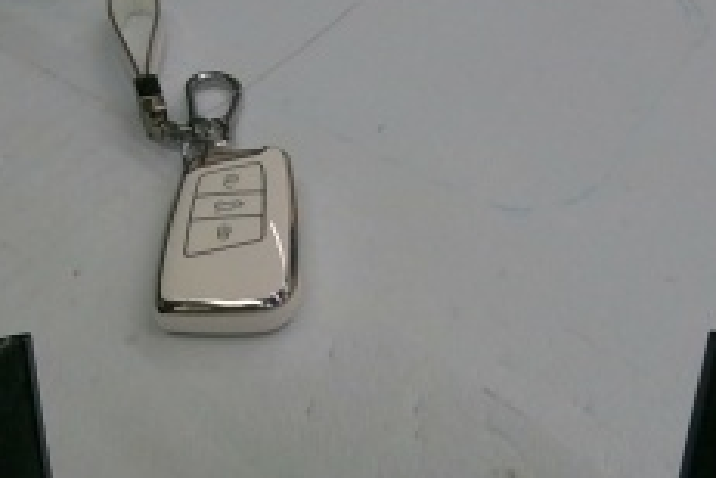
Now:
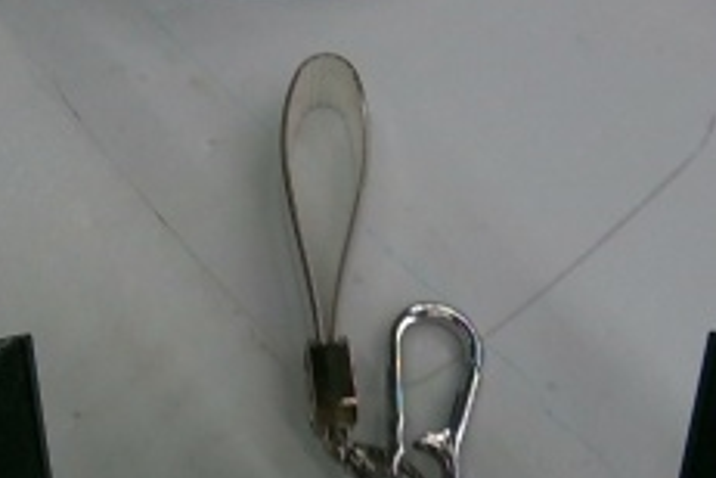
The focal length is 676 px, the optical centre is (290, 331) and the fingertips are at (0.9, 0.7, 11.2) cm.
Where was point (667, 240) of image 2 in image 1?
[348, 37]
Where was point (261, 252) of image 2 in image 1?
[107, 70]
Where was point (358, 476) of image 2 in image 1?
[171, 137]
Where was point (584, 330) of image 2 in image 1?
[303, 77]
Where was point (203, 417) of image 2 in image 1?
[80, 142]
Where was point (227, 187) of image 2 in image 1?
[83, 49]
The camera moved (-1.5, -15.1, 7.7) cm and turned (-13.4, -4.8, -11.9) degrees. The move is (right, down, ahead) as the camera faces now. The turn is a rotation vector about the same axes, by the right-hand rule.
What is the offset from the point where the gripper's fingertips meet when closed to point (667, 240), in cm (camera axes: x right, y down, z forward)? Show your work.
In image 1: (348, 37)
Lens distortion: small
Corrected for the turn = (348, 37) rotated by (13.4, 4.8, 11.9) degrees = (506, -153)
Parallax in y = -153 - 240 = -393 px
Pixels from centre = -153 - 331 = -484 px
Depth = (focal length · move down - pixels from centre · move ahead) / parallax = (676 · (-15.1) - (-484) · 7.7) / (-393) = (-10207.6 - (-3726.8)) / (-393) = -6480.8 / (-393) = 16.5 cm
Right of the camera = (x - centre x) · depth / focal length = (667 - 290) · 16.5 / 676 = 9.2 cm
Down from the camera = (y - centre y) · depth / focal length = (240 - 331) · 16.5 / 676 = -2.2 cm
Offset = (right, down, depth) - fingertips = (9.2, -2.2, 16.5) - (0.9, 0.7, 11.2) = (8.3, -2.9, 5.3) cm
Between the fingers? no
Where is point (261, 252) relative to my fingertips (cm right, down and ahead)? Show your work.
In image 1: (107, 70)
Lens distortion: small
Corrected for the turn = (107, 70) rotated by (13.4, 4.8, 11.9) degrees = (228, -158)
Parallax in y = -158 - 252 = -410 px
Pixels from centre = -158 - 331 = -489 px
Depth = (focal length · move down - pixels from centre · move ahead) / parallax = (676 · (-15.1) - (-489) · 7.7) / (-410) = (-10207.6 - (-3765.3)) / (-410) = -6442.3 / (-410) = 15.7 cm
Right of the camera = (x - centre x) · depth / focal length = (261 - 290) · 15.7 / 676 = -0.7 cm
Down from the camera = (y - centre y) · depth / focal length = (252 - 331) · 15.7 / 676 = -1.8 cm
Offset = (right, down, depth) - fingertips = (-0.7, -1.8, 15.7) - (0.9, 0.7, 11.2) = (-1.6, -2.5, 4.5) cm
Between the fingers? no
